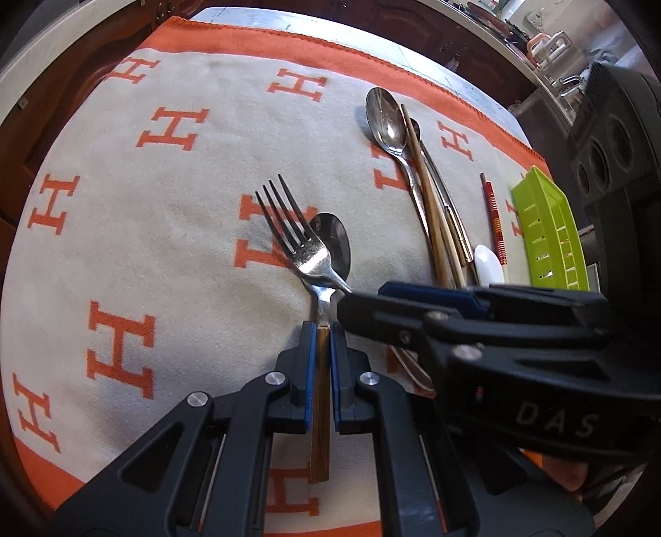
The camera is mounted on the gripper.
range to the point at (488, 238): 7.4 inches
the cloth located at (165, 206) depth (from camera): 4.7 inches
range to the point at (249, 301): 4.7 inches
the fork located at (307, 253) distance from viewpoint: 5.2 inches
